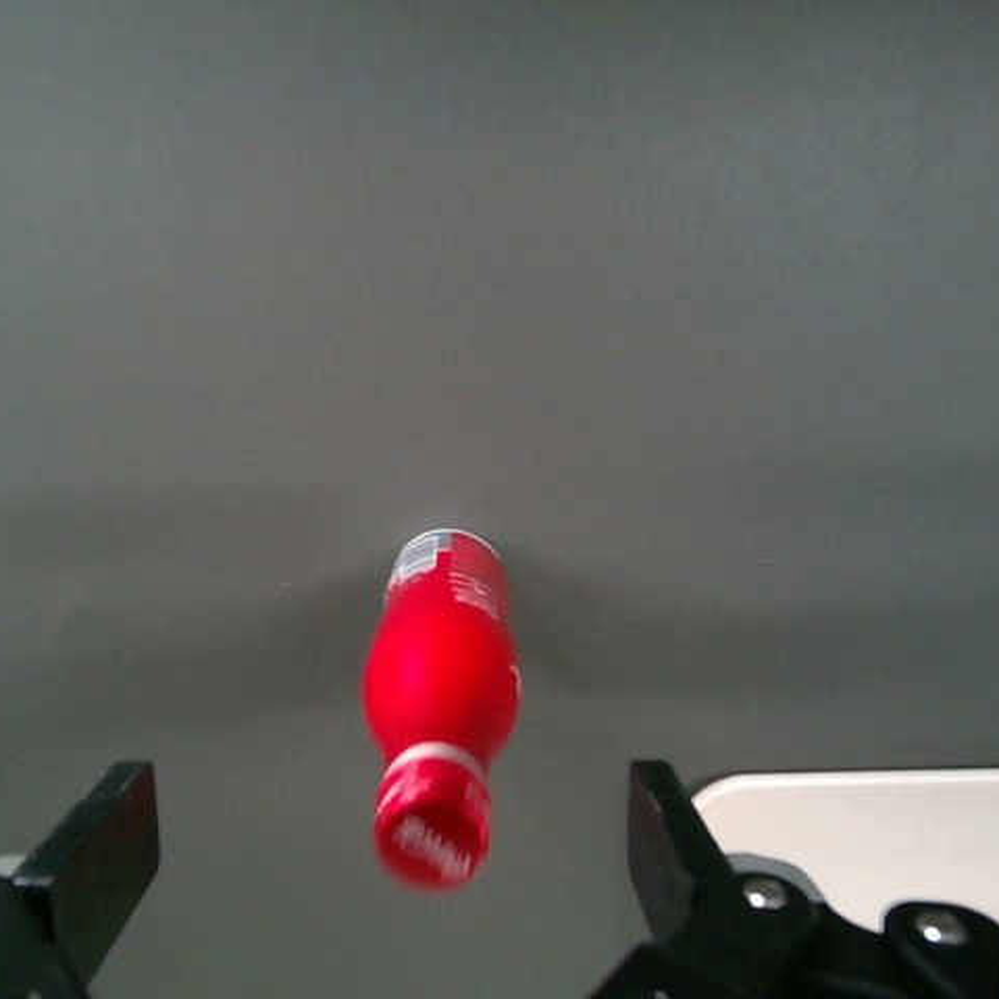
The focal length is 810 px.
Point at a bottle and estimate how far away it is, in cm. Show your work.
Position in the image: (440, 671)
Edge pixels: (365, 708), (517, 708)
Apparent span = 517 - 365 = 152 px
Actual span ≈ 4.4 cm
Distance from the camera = focal length · actual span / apparent span = 810 · 4.4 / 152 = 23.4 cm
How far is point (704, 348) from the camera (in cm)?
32.8
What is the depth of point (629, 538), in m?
0.347
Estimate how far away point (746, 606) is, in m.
0.354
